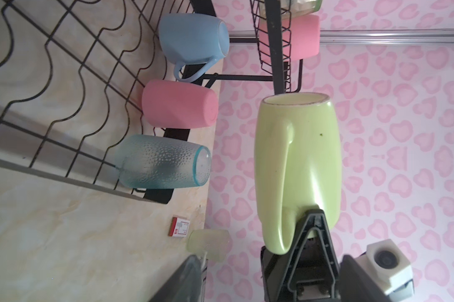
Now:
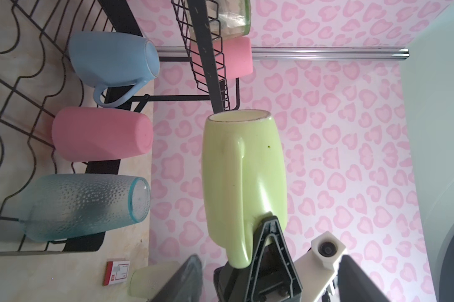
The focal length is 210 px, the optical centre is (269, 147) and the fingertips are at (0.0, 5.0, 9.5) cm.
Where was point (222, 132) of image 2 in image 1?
[273, 115]
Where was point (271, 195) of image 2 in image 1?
[322, 187]
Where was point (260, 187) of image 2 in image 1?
[311, 177]
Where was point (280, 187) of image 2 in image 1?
[332, 181]
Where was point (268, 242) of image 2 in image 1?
[311, 235]
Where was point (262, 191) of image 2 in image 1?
[313, 181]
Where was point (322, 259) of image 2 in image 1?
[378, 269]
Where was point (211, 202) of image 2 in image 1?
[258, 184]
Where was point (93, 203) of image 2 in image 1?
[166, 162]
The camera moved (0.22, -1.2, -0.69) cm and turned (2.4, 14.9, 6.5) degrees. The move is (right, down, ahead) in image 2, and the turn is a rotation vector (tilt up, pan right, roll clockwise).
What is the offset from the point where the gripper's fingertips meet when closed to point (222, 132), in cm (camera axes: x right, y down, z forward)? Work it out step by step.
In image 1: (273, 115)
Lens distortion: small, but non-square pixels can throw off triangulation
Estimated depth ≈ 16.1 cm
Right of the camera = (x − centre x) × depth ÷ focal length = (222 − 269) × 16.1 ÷ 210 = -3.6 cm
Down from the camera = (y − centre y) × depth ÷ focal length = (132 − 147) × 16.1 ÷ 210 = -1.2 cm
Offset = (right, down, depth) − fingertips = (-3.6, -1.2, 16.1) − (0.0, 5.0, 9.5) = (-3.6, -6.2, 6.6) cm
If I closed now, would that point be between the fingertips? no
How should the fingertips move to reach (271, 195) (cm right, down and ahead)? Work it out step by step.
In image 1: (322, 187)
Lens distortion: small, but non-square pixels can throw off triangulation
Estimated depth ≈ 17.7 cm
Right of the camera ≈ 0.2 cm
Down from the camera ≈ 3.8 cm
Offset = (right, down, depth) − fingertips = (0.2, 3.8, 17.7) − (0.0, 5.0, 9.5) = (0.2, -1.2, 8.2) cm
If I closed now, would that point be between the fingertips? no
